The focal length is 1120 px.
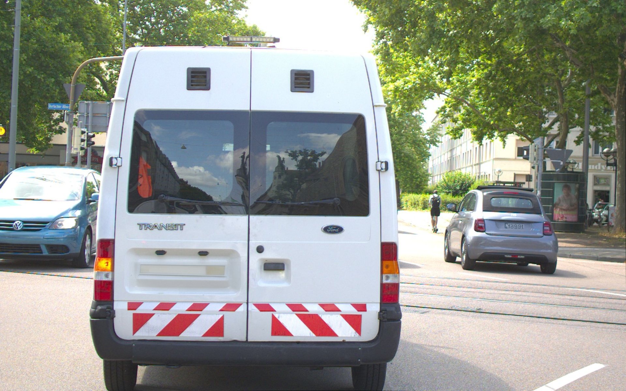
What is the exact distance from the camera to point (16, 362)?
8757mm

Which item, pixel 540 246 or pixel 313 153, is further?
pixel 540 246

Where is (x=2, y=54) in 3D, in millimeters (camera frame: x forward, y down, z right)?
(50677, -6187, -13978)

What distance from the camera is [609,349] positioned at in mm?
10354

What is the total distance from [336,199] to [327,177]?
0.80ft

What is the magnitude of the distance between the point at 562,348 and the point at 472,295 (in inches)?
177

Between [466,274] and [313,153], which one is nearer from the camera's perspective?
[313,153]

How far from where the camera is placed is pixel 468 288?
16.0 m

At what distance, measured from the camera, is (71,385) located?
312 inches

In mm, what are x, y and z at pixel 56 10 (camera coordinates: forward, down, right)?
(57893, -9332, -13170)

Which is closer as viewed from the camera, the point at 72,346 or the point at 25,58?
the point at 72,346

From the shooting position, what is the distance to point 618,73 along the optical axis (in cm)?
4976

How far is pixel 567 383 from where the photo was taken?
8561 millimetres

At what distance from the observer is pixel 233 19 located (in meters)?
76.0

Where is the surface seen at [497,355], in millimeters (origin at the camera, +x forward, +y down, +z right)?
(9606, 1405, 1602)

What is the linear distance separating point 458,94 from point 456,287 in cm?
4565

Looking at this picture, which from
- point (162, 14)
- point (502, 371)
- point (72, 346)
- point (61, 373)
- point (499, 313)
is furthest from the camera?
point (162, 14)

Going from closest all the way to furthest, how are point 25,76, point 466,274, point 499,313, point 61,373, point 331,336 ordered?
point 331,336 < point 61,373 < point 499,313 < point 466,274 < point 25,76

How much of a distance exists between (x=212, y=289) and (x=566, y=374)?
354cm

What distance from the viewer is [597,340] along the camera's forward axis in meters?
11.0

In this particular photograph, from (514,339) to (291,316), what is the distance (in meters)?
4.62

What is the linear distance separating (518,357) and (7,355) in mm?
4301

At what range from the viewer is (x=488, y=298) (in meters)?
14.6
